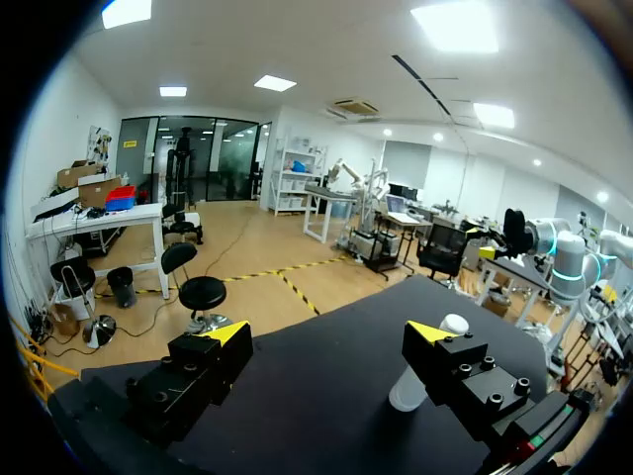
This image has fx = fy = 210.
Report the depth value at the point at (203,93). The point at (203,93) is at a depth of 2.72 metres.
Depth to the point at (392,97), please. The scene depth at the point at (392,97) is 2.16 metres.
How far does the camera sit from the point at (200,292)? The scene depth at the point at (200,292) is 1.06 metres.
Need to know the nearer one: the point at (285,260) or the point at (346,302). Looking at the point at (285,260) and the point at (346,302), what sits nearer the lens is the point at (346,302).
What's the depth of the point at (488,212) in this frame? Along the camera's viewing axis, the point at (488,212) is 2.66 metres out.
how far apart the point at (488,212) and the point at (203,93) distance from the point at (488,212) to the point at (203,93) is roughly 5.52 metres
How far away does the point at (158,288) sit from the point where this was shot? Seen from the camera, the point at (158,288) lies at a depth of 1.41 metres.
